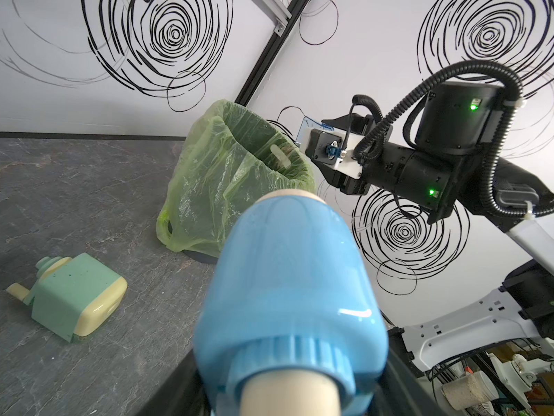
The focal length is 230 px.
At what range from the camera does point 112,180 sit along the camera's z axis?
18.51 inches

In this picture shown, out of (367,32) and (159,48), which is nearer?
(159,48)

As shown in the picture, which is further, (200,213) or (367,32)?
(367,32)

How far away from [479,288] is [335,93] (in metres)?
0.682

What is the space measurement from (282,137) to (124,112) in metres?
0.382

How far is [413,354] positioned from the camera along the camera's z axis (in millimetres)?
431

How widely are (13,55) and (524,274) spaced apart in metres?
0.873

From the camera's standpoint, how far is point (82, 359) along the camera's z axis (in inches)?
11.08

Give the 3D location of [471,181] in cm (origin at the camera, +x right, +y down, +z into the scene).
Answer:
(21.9, -2.8, 25.0)

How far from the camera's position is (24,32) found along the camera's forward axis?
362 mm

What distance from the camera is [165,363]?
32.7 centimetres

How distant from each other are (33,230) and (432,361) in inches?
27.00

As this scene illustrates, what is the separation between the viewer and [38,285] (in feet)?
0.810

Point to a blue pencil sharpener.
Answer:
[292, 288]

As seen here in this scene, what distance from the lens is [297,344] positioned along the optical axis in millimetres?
56

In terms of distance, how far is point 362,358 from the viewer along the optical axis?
0.201 feet

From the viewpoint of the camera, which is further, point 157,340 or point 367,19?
point 367,19

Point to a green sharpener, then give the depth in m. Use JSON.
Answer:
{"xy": [72, 295], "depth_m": 0.250}

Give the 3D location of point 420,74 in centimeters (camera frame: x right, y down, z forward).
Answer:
(38.1, -33.1, 60.0)
